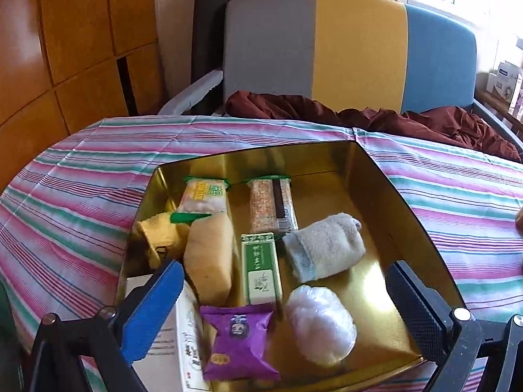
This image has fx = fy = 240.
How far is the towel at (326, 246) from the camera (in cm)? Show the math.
Real span ~ 5.0 cm
Endpoints: (317, 221), (336, 273)
Span in the image = sqrt((336 - 317)**2 + (273 - 221)**2) = 55 px
Depth = focal length * real span / span in the image = 240 * 5.0 / 55 = 21.8 cm
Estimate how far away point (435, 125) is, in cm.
55.1
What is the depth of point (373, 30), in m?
0.750
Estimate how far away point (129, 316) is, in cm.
6.2
